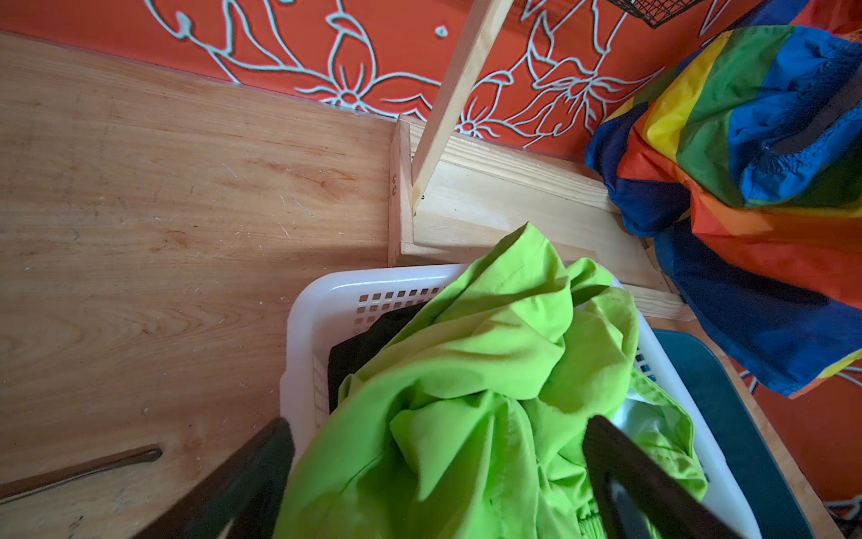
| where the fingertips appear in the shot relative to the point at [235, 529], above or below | above |
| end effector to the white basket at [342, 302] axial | 125mm |
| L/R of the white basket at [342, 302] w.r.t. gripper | left |
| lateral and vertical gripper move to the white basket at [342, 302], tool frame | left by 69mm, down by 39mm |
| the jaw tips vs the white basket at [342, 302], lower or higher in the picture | lower |
